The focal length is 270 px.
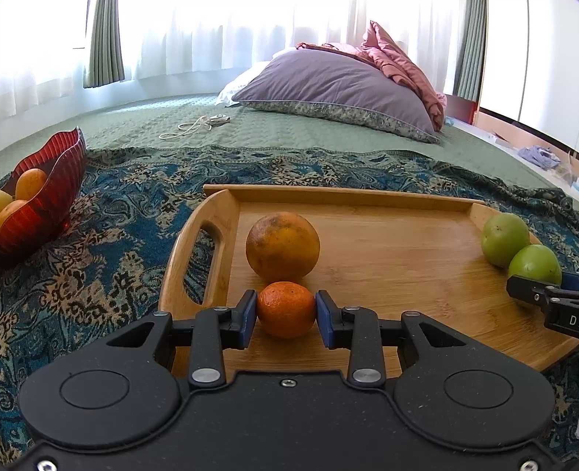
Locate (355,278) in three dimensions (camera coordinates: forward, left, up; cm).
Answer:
(20.8, -5.1, -3.3)

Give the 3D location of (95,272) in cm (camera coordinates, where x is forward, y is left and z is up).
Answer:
(19.0, 16.6, -3.2)

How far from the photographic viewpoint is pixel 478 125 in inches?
51.38

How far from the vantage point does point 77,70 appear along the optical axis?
0.911m

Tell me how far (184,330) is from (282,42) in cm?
154.4

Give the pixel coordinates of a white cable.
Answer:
(193, 125)

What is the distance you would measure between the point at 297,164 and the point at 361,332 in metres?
0.361

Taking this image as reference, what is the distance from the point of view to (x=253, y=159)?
0.423 meters

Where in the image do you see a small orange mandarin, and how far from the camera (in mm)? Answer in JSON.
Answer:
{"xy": [286, 309], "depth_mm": 134}

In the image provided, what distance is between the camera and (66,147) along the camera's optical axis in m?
0.262

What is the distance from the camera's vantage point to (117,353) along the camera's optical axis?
2.44 inches

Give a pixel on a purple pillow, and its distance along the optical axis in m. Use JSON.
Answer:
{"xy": [337, 94], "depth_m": 0.750}

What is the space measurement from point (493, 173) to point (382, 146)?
30.9 centimetres

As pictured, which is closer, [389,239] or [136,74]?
[389,239]

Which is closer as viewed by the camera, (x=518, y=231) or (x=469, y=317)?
(x=469, y=317)

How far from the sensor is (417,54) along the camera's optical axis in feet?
4.016

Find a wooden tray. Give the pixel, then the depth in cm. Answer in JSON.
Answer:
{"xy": [399, 232], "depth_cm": 26.5}

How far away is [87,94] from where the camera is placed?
1091 mm

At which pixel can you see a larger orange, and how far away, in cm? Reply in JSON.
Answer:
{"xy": [283, 247], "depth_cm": 17.2}

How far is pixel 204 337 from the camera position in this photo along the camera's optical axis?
0.079 m

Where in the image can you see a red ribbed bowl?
(50,189)

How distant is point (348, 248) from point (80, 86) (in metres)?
1.628
